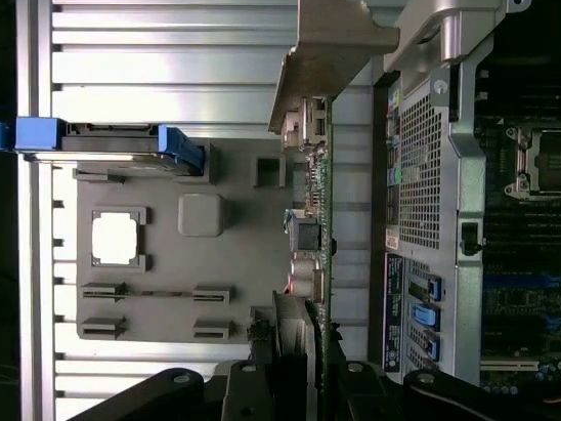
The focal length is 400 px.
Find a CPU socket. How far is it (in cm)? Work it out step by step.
Pixel: (557, 156)
Endpoints: (552, 123), (552, 199)
Size in pixels = 199 - 123 = 76 px
Physical size ≈ 7.3 cm
Depth = focal length * physical size / size in pixels = 400 * 7.3 / 76 = 38.4 cm
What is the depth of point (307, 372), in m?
0.12
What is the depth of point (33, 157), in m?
0.27
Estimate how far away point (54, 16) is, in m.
0.41
